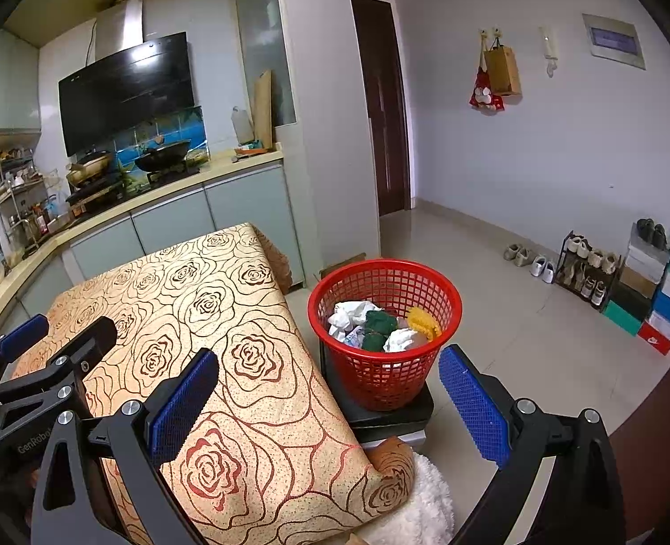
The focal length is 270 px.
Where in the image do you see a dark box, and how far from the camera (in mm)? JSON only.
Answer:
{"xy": [394, 416], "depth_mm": 399}

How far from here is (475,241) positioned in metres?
1.798

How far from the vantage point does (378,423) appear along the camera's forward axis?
0.397 meters

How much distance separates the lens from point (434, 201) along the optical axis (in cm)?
229.1

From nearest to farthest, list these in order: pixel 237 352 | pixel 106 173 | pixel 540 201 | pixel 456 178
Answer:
pixel 237 352 < pixel 106 173 < pixel 540 201 < pixel 456 178

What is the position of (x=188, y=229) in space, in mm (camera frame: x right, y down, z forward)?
(-653, -193, 1090)

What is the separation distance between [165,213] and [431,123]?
6.654ft

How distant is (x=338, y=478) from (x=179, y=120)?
1789mm

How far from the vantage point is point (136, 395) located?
9.35 inches

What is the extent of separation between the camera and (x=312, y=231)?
1192mm

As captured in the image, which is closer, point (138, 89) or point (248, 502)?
point (248, 502)

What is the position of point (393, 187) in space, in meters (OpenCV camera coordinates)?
(0.528, -0.760, 2.330)

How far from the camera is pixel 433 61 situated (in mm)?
1561

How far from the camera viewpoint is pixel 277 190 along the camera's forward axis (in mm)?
1236

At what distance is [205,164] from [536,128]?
6.513 feet

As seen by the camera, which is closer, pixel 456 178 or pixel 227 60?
pixel 227 60

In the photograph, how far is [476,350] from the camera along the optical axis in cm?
102.8

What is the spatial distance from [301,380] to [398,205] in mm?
2382
